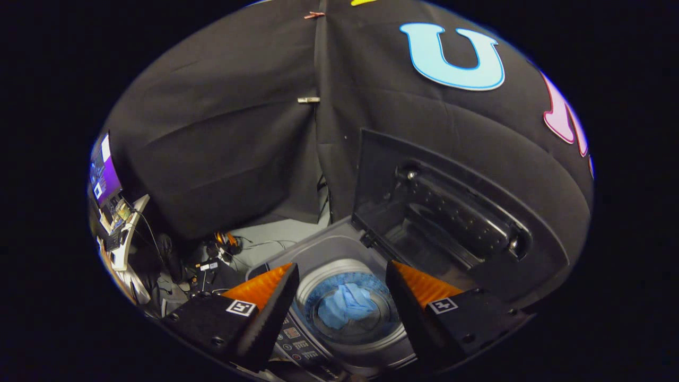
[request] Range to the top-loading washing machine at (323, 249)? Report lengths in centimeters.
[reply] I'd estimate 32.3cm.
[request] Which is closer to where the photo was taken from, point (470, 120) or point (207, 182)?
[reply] Point (470, 120) sits closer.
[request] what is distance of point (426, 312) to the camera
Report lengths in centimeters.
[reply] Maybe 6.8cm.
